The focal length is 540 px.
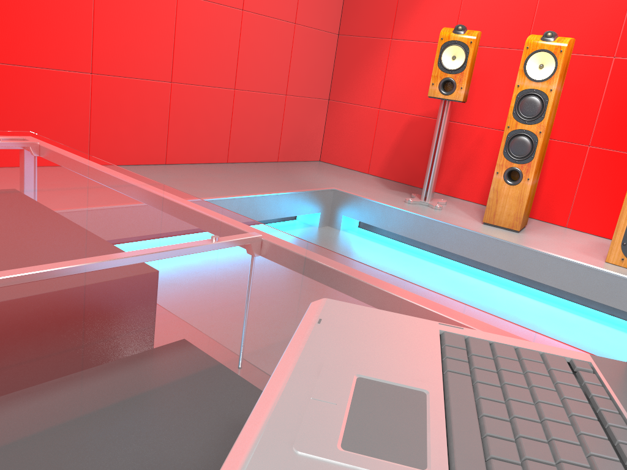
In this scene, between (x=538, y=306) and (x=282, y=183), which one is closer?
(x=538, y=306)

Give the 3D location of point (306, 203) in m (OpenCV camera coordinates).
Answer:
(-0.04, -0.19, 3.28)

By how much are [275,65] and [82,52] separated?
1413 millimetres

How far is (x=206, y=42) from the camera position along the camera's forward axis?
337 cm

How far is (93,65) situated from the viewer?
2.88 meters

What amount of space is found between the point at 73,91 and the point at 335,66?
213cm

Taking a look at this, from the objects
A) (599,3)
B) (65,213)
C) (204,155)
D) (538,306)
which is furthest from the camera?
(204,155)

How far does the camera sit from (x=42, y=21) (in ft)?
8.65

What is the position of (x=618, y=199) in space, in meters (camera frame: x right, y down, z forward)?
(1.74, -0.21, 3.11)

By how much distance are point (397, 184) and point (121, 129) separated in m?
1.92

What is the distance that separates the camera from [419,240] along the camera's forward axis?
10.1 ft

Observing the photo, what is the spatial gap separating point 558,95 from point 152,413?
3053 mm

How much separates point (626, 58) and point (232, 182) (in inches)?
90.9

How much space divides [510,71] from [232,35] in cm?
178

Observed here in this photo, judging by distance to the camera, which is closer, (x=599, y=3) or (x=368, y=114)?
(x=599, y=3)

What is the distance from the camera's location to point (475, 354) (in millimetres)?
416

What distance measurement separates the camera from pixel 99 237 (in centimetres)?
61

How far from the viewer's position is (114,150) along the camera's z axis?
3115 millimetres

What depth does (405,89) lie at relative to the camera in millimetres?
3920

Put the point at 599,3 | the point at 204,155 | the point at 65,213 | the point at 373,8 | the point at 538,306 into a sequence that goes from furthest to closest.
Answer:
the point at 373,8 → the point at 204,155 → the point at 599,3 → the point at 538,306 → the point at 65,213

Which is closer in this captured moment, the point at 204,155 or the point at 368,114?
the point at 204,155

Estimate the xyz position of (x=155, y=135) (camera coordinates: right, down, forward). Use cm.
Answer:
(-95, -60, 329)

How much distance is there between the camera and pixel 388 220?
321cm
